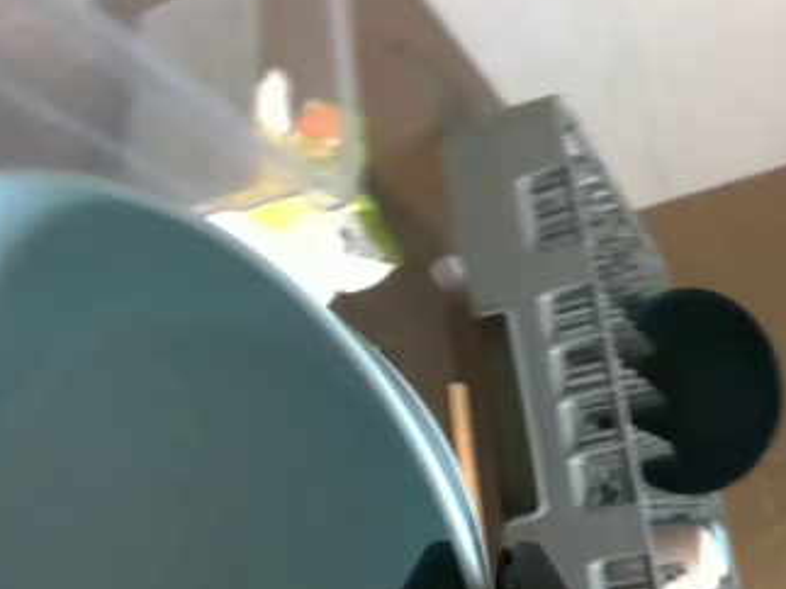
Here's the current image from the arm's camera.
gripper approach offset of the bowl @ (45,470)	3.5 centimetres
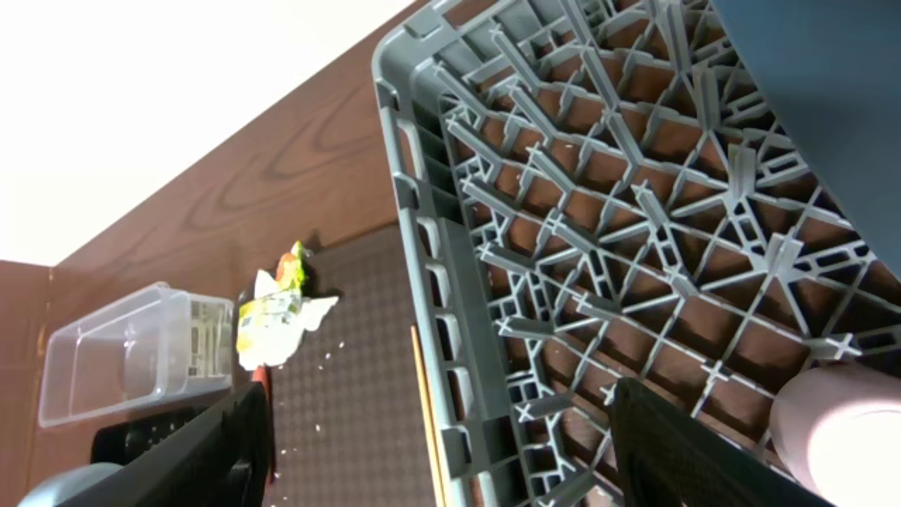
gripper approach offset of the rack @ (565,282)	23.7 centimetres
